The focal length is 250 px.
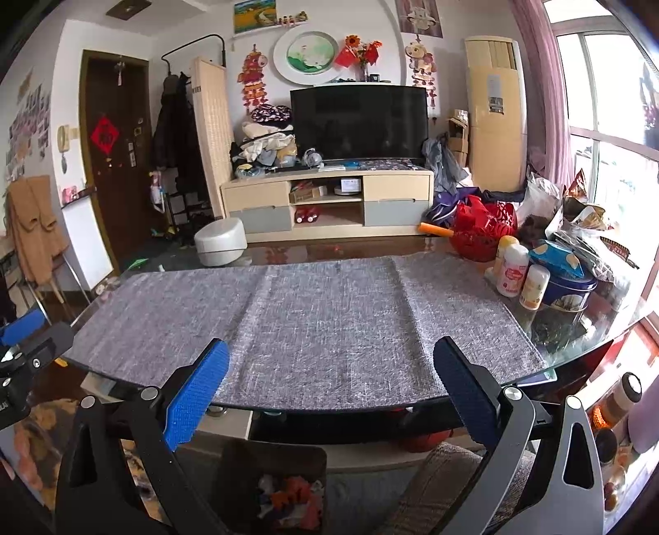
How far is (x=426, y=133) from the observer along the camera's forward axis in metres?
1.713

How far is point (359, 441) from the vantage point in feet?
1.270

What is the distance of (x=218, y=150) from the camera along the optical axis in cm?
154.2

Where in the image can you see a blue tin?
(570, 290)

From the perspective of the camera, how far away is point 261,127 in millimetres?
1662

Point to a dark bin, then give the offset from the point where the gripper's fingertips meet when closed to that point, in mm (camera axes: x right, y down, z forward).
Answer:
[273, 465], offset (-95, 295, 201)

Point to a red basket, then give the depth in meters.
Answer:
(484, 237), 0.498 meters

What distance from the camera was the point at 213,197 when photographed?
1592 mm

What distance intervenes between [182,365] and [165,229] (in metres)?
2.295

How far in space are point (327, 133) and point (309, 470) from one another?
6.552ft

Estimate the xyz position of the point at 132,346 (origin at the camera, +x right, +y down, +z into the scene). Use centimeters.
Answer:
(-39.0, 15.1, 37.6)

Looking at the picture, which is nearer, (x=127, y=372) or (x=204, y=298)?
(x=127, y=372)

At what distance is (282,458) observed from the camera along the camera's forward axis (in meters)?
0.343

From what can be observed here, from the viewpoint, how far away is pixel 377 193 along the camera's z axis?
158.8cm

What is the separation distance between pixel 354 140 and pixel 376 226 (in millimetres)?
724

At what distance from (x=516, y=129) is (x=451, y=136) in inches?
21.20

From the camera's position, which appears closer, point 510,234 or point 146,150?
point 510,234

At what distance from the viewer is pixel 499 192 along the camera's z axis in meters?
1.464

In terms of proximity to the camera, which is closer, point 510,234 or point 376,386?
point 376,386

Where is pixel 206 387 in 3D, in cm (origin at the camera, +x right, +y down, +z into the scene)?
(-4.9, 4.7, 8.6)
